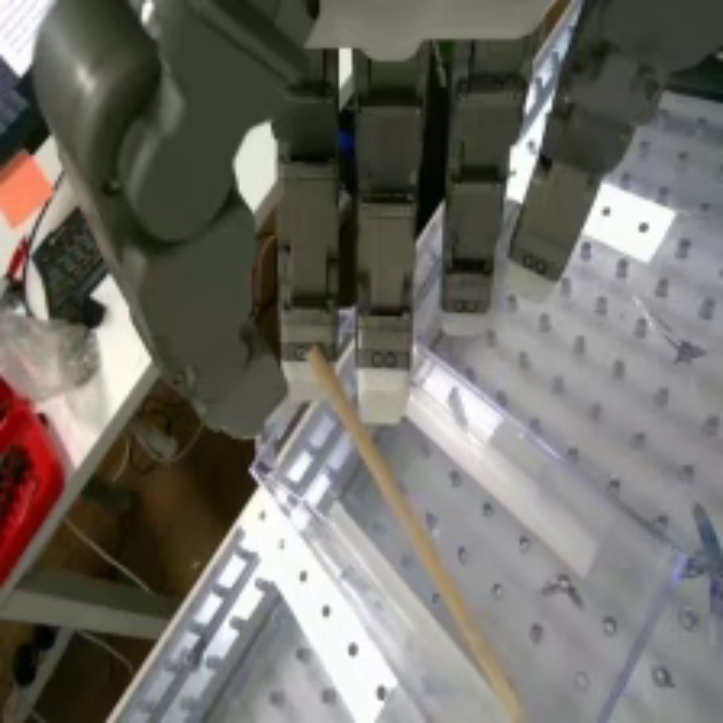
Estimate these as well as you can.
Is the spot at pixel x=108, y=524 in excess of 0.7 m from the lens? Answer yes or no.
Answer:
Yes.
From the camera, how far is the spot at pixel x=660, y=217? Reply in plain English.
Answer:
Roughly 0.291 m.
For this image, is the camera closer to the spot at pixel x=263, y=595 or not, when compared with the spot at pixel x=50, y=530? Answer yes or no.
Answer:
Yes.
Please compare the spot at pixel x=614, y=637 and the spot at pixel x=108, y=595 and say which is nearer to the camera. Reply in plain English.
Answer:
The spot at pixel x=614, y=637 is nearer.
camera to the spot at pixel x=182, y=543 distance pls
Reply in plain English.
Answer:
Estimated at 1.274 m.
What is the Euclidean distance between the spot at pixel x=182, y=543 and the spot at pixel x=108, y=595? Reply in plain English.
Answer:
The distance is about 0.661 m.
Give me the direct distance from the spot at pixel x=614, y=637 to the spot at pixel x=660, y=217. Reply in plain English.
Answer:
~0.202 m
